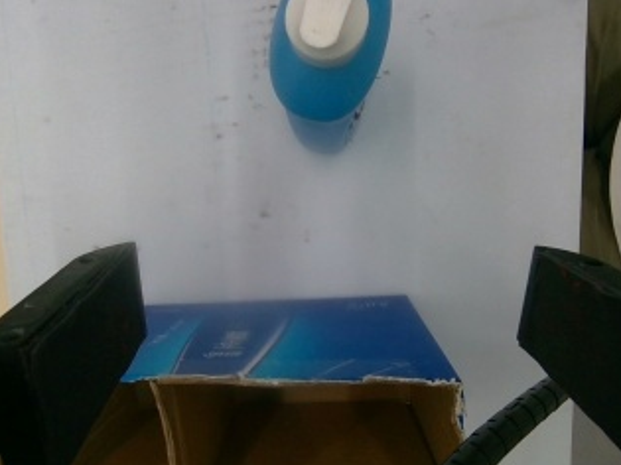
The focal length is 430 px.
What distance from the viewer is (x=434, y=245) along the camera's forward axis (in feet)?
1.247

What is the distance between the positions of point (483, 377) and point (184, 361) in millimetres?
274

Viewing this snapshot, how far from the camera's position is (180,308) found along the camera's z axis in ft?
1.205

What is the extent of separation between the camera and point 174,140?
1.248 feet

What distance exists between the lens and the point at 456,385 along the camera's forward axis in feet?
0.700

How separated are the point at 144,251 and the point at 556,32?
1.328ft

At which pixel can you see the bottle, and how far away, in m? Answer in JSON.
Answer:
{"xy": [330, 64], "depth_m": 0.185}

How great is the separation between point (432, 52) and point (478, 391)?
0.300 m

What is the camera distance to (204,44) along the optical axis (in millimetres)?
375

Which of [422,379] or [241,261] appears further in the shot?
[241,261]

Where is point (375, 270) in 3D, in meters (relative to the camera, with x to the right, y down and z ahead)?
(0.057, 0.034, 0.383)

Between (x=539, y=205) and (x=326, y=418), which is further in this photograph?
(x=539, y=205)

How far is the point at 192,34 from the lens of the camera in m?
0.375

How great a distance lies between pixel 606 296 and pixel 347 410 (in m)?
0.312

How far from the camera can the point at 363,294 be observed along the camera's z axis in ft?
1.265

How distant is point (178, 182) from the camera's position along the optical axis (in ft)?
1.255

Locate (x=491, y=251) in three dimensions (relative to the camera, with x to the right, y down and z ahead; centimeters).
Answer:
(15.7, 1.6, 37.9)

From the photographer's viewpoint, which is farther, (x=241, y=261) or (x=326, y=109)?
(x=241, y=261)

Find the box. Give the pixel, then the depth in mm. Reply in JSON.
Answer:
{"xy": [294, 341], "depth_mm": 273}
